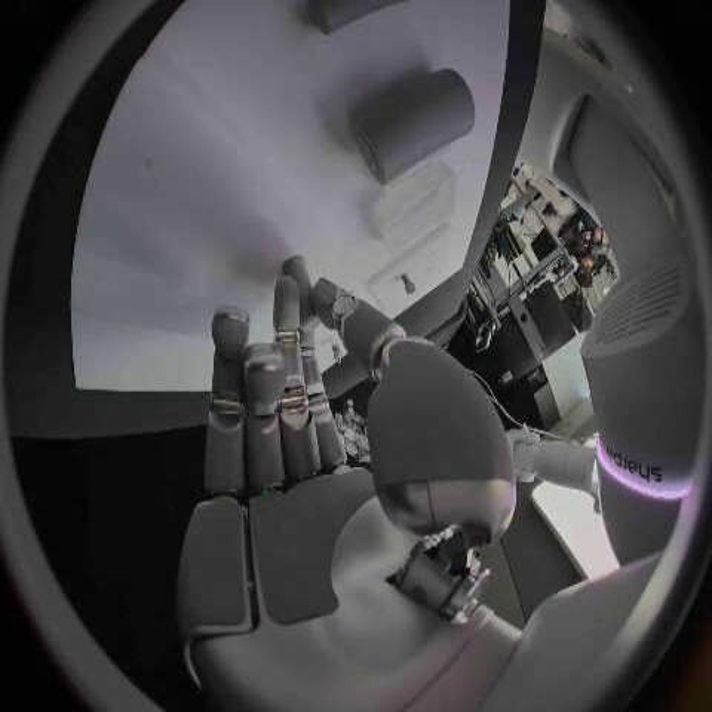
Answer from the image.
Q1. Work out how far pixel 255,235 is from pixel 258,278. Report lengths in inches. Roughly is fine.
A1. 1

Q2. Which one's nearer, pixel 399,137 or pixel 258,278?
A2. pixel 399,137

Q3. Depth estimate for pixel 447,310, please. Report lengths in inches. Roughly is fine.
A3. 23

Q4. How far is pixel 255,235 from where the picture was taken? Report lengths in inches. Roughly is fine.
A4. 4

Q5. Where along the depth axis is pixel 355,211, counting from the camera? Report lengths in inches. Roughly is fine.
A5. 5

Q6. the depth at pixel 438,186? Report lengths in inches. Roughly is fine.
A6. 5

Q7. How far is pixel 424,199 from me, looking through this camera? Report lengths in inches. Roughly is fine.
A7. 5

